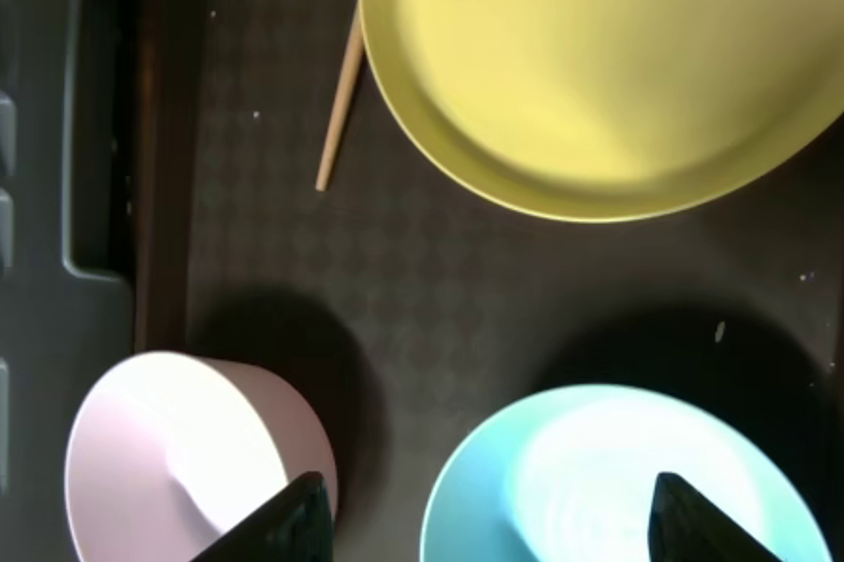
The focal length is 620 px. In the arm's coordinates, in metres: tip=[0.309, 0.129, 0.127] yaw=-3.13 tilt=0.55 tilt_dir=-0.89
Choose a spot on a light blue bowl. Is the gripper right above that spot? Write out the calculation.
Light blue bowl: pixel (540, 500)
Going straight down, the gripper lands at: (610, 403)
Error right in the picture ~ -0.027 m
Error up in the picture ~ -0.039 m
Picture right, in the arm's axes = (cos(yaw), sin(yaw)) = (cos(-3.13), sin(-3.13)) = (-1.000, -0.012)
Picture up, in the arm's axes = (-sin(yaw), cos(yaw)) = (0.012, -1.000)
Move = error right * picture right + error up * picture up = -0.027 * (-1.000, -0.012) + (-0.039) * (0.012, -1.000) = (0.027, 0.039) m
Goal = tip + move = (0.309, 0.129) + (0.027, 0.039) = (0.336, 0.168) m
Distance to move = sqrt(0.027**2 + 0.039**2) = 0.047 m
Lined up (within 0.02 m)? 0.047 >= 0.02, so no
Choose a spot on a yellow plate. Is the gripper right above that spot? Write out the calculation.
Yellow plate: pixel (604, 87)
Going straight down, the gripper lands at: (610, 403)
Error right in the picture ~ -0.004 m
Error up in the picture ~ 0.110 m
Picture right, in the arm's axes = (cos(yaw), sin(yaw)) = (cos(-3.13), sin(-3.13)) = (-1.000, -0.012)
Picture up, in the arm's axes = (-sin(yaw), cos(yaw)) = (0.012, -1.000)
Move = error right * picture right + error up * picture up = -0.004 * (-1.000, -0.012) + 0.110 * (0.012, -1.000) = (0.005, -0.110) m
Goal = tip + move = (0.309, 0.129) + (0.005, -0.110) = (0.314, 0.019) m
Distance to move = sqrt(0.005**2 + (-0.110)**2) = 0.110 m
Lined up (within 0.02 m)? 0.110 >= 0.02, so no
